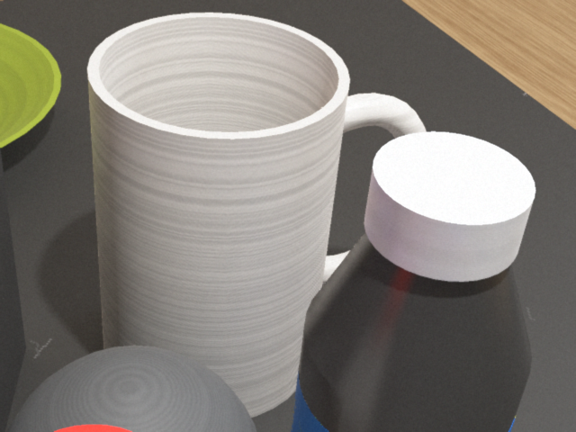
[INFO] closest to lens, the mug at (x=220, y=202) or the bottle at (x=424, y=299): bottle
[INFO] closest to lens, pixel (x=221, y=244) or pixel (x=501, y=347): pixel (x=501, y=347)
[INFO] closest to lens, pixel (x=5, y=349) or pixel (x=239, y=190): pixel (x=239, y=190)
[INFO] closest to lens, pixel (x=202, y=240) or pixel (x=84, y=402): pixel (x=84, y=402)
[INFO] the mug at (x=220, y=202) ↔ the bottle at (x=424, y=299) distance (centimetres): 8.3
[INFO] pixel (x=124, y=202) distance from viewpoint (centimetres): 25.0
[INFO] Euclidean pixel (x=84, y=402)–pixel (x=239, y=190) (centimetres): 6.6
